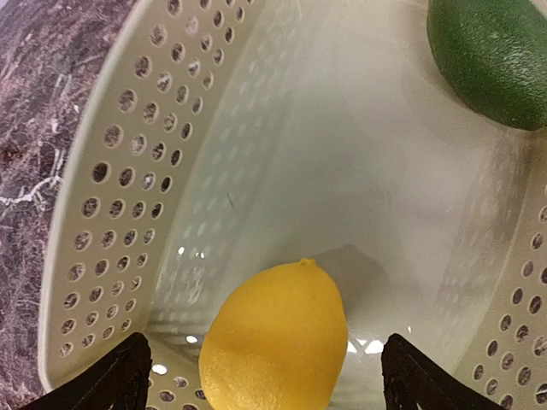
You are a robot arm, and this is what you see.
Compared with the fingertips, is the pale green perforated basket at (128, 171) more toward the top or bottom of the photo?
top
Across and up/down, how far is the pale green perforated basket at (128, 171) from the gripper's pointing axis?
left: 6.0 centimetres; up: 5.0 centimetres
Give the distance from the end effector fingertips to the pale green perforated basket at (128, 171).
9.2 centimetres
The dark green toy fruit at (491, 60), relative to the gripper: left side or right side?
right
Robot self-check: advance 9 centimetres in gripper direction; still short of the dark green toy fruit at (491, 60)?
no
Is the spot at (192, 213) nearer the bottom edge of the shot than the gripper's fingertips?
no
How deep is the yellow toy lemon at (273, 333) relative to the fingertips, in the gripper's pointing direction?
0.9 centimetres
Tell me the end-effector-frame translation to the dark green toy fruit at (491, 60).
right: 9.7 centimetres; up: 10.5 centimetres; forward: 4.6 centimetres
